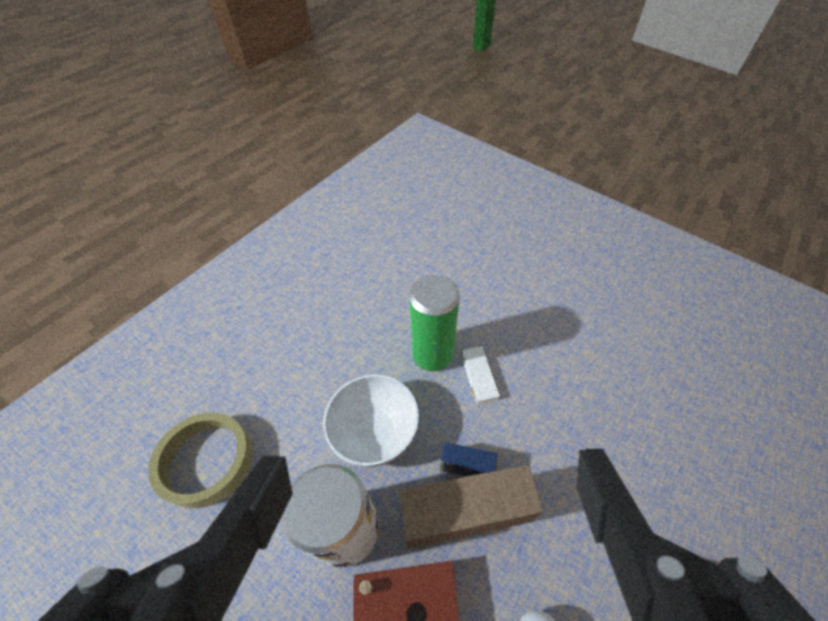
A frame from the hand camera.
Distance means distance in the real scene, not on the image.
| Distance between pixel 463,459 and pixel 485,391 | 9.4 cm |
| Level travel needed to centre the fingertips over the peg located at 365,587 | 5.5 cm |
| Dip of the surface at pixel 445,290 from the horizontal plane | 0° |
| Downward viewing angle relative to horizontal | 55° |
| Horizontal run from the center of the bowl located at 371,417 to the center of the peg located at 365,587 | 15.4 cm |
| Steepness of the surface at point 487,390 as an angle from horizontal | 1° |
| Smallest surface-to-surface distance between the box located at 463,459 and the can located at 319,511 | 7.7 cm |
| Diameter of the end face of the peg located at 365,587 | 1.0 cm |
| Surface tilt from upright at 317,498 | 90° |
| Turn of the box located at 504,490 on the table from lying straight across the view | 8° |
